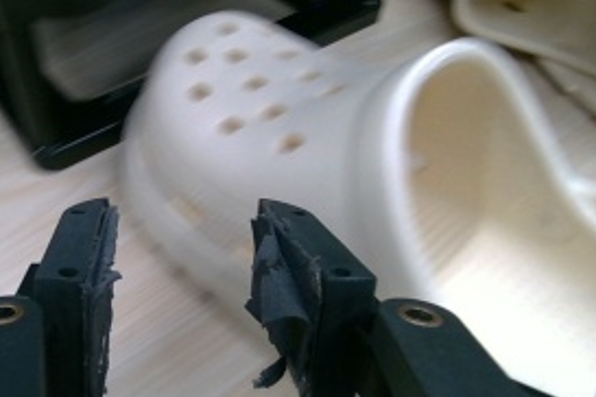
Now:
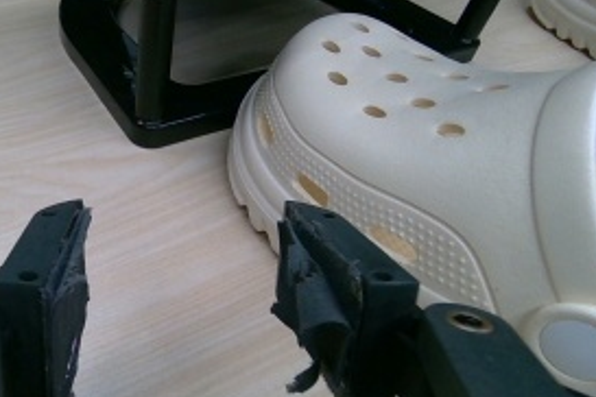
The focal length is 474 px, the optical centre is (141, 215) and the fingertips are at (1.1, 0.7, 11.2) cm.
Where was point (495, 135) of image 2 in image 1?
[323, 147]
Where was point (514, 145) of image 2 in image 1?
[334, 159]
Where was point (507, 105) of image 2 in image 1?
[336, 114]
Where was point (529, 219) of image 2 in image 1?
[352, 232]
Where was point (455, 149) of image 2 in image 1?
[291, 164]
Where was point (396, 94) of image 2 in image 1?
[250, 105]
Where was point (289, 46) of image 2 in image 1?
[154, 63]
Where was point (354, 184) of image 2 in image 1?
[222, 199]
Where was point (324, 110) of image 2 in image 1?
[183, 130]
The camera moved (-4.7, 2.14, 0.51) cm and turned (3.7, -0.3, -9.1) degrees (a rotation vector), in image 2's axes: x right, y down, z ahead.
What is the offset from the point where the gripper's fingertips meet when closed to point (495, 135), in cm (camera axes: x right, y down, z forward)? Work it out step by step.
In image 1: (323, 147)
Lens distortion: small
Corrected for the turn = (323, 147) rotated by (-3.7, 0.3, 9.1) degrees = (331, 207)
Disparity in x = 331 - 495 = -164 px
Pixels from centre = 331 - 141 = 190 px
Depth = (focal length × move right - pixels from centre × move ahead) / disparity = (474 × (-4.7) - 190 × 0.51) / (-164) = (-2227.8 - 96.9) / (-164) = -2324.7 / (-164) = 14.2 cm
Right of the camera = (x - centre x) × depth / focal length = (495 - 141) × 14.2 / 474 = 10.6 cm
Down from the camera = (y - centre y) × depth / focal length = (135 - 215) × 14.2 / 474 = -2.4 cm
From the fingertips = (right, down, depth) - fingertips = (10.6, -2.4, 14.2) - (1.1, 0.7, 11.2) = (9.5, -3.1, 3.0) cm
Between the fingers? no
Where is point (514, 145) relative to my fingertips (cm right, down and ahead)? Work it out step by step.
In image 1: (334, 159)
Lens distortion: small
Corrected for the turn = (334, 159) rotated by (-3.7, 0.3, 9.1) degrees = (340, 221)
Disparity in x = 340 - 514 = -174 px
Pixels from centre = 340 - 141 = 199 px
Depth = (focal length × move right - pixels from centre × move ahead) / disparity = (474 × (-4.7) - 199 × 0.51) / (-174) = (-2227.8 - 101.49) / (-174) = -2329.29 / (-174) = 13.4 cm
Right of the camera ≈ 10.7 cm
Down from the camera ≈ -2.0 cm
From the fingertips = (right, down, depth) - fingertips = (10.7, -2.0, 13.4) - (1.1, 0.7, 11.2) = (9.6, -2.7, 2.2) cm
Between the fingers? no
